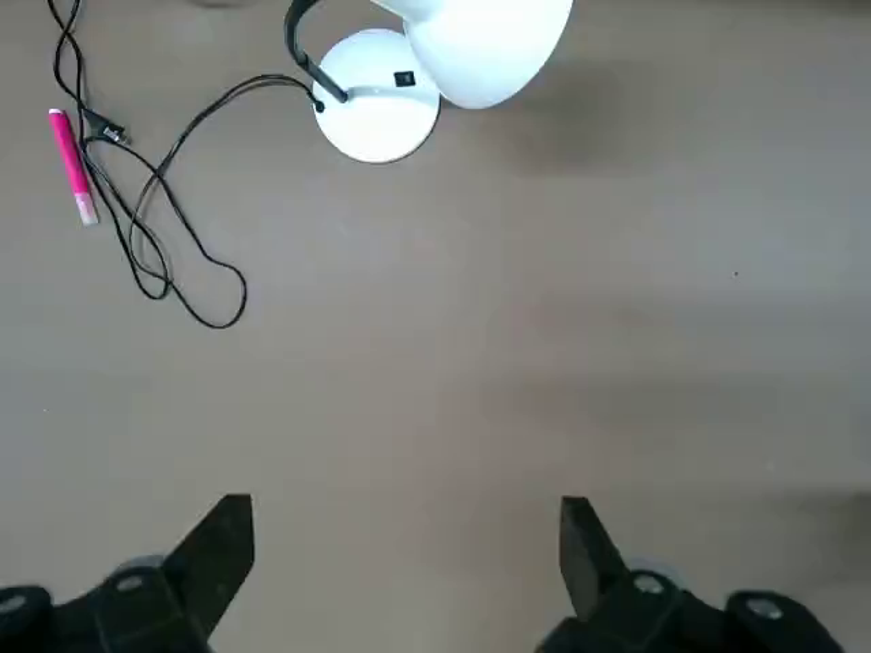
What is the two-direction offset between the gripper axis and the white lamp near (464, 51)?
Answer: You'd move 0.021 meters right and 0.193 meters up.
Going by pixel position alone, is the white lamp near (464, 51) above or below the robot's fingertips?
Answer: In the picture, the white lamp near (464, 51) is above the robot's fingertips.
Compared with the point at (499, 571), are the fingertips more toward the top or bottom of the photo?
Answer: The fingertips are closer to the top edge than the point at (499, 571).
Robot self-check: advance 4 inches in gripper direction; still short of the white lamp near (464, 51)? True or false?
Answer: true
